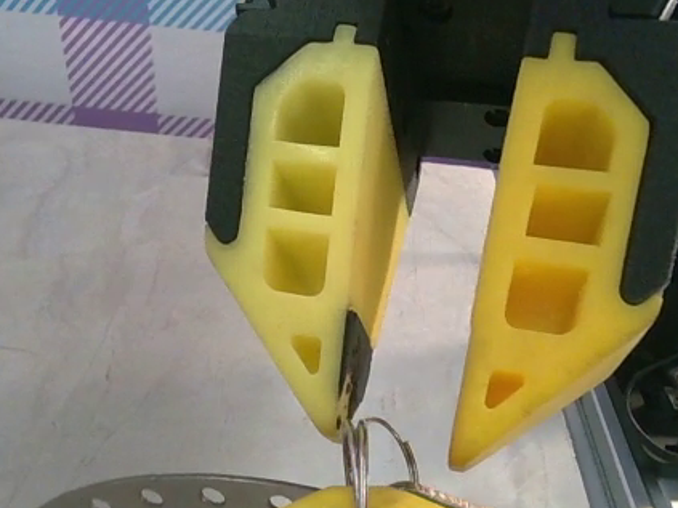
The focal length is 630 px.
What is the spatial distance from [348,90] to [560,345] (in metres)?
0.050

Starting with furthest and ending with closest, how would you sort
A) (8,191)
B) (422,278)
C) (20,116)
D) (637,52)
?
1. (20,116)
2. (8,191)
3. (422,278)
4. (637,52)

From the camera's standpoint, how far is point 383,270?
12.2 cm

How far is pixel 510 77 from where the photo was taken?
13.0 centimetres

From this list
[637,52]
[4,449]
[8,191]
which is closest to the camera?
[637,52]

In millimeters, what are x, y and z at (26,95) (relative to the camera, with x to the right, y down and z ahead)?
(-322, -163, 665)

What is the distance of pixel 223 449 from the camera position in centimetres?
29.8

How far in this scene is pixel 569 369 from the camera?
0.087 m

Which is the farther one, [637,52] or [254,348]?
[254,348]

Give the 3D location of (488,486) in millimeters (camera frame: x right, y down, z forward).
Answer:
(71, 111, 292)

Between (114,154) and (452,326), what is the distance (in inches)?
13.10

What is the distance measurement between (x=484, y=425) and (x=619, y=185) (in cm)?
3.9

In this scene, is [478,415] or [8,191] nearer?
[478,415]

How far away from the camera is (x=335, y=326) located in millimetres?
98

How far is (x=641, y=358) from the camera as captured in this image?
13.59 inches

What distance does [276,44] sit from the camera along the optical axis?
0.104 metres

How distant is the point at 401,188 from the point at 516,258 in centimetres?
4.5

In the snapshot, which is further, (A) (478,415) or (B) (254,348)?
(B) (254,348)

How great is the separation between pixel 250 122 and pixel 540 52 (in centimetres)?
4.6

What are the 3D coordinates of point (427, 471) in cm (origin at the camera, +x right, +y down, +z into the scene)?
(4.3, 10.5, 29.6)

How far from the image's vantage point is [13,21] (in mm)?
626

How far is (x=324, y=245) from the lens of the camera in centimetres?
10.2
